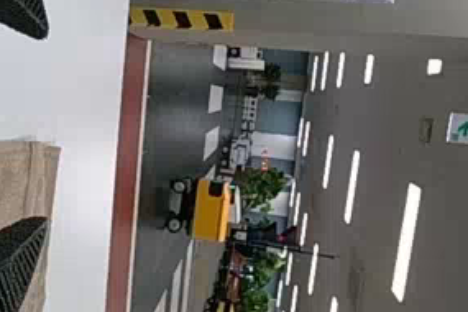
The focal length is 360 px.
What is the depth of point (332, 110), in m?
8.693
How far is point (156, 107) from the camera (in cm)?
355.5
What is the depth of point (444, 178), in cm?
319.2
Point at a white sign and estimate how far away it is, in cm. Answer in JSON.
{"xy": [465, 125], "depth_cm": 263.2}
